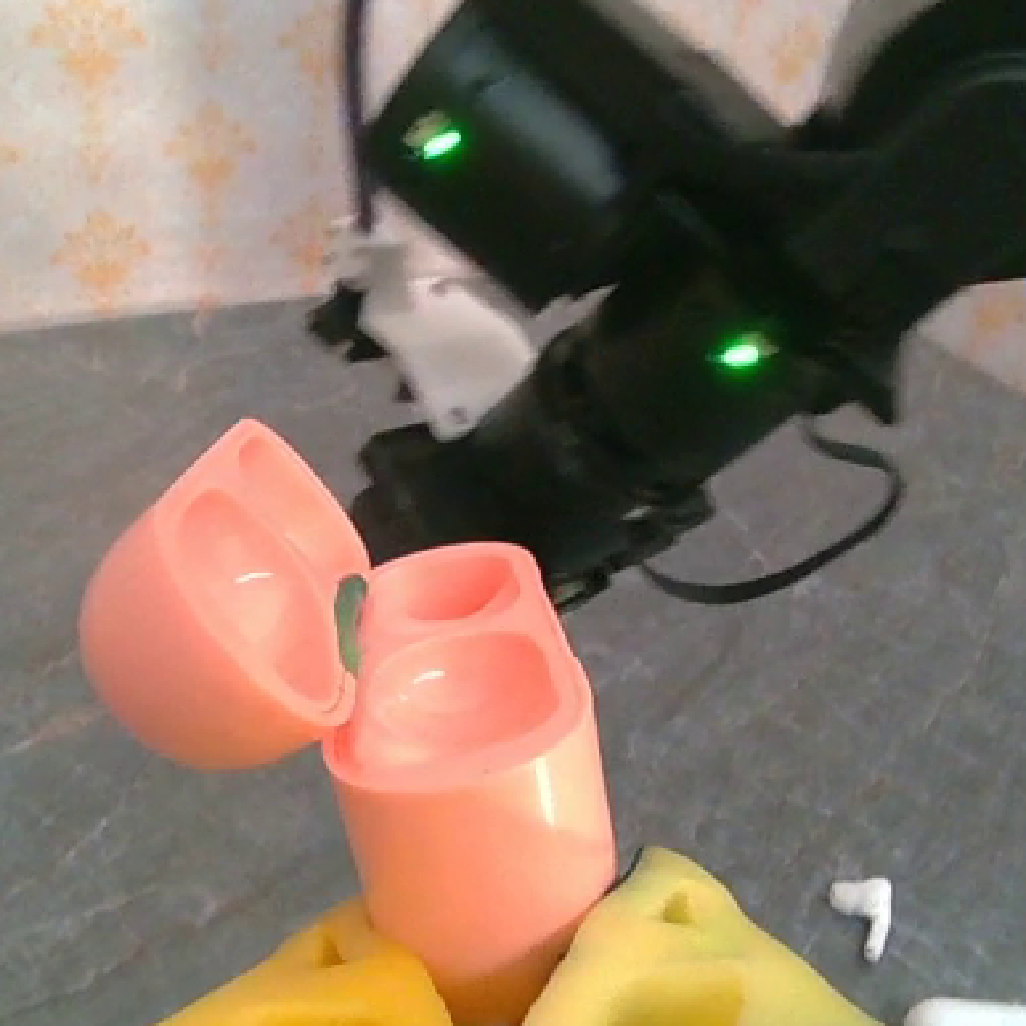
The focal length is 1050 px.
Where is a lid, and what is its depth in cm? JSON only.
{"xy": [208, 611], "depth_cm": 6.9}
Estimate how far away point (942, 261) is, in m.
0.20
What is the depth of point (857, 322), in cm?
22.0
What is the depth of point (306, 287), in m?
0.73
